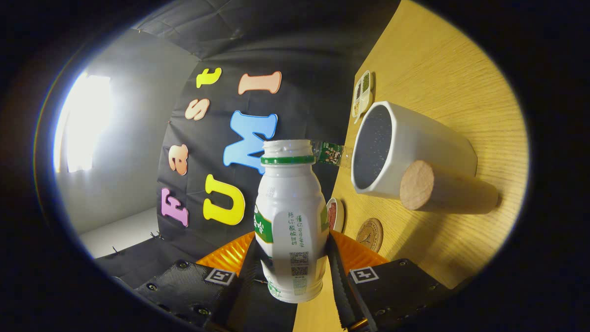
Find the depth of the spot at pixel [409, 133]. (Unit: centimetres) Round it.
around 9 cm
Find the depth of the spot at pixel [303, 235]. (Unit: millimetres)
around 95 mm
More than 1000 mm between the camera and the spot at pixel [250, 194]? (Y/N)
N
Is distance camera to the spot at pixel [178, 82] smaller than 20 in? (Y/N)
N
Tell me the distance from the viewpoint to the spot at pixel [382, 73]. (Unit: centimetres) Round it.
around 33 cm
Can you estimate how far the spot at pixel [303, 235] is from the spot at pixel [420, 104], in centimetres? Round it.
around 26 cm
